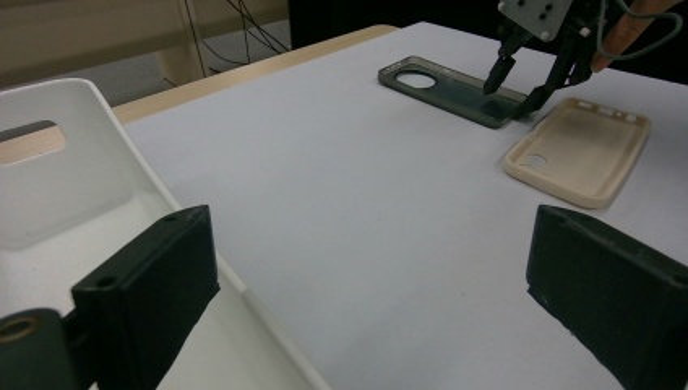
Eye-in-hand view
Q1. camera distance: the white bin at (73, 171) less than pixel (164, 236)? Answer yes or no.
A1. no

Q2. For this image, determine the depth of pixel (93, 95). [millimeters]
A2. 214 millimeters.

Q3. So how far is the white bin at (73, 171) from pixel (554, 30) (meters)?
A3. Best guess: 0.391 meters.

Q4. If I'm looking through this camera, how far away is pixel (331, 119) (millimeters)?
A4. Close to 375 millimeters.

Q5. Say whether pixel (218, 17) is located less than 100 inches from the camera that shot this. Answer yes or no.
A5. yes

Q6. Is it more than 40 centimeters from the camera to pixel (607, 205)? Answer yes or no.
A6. no

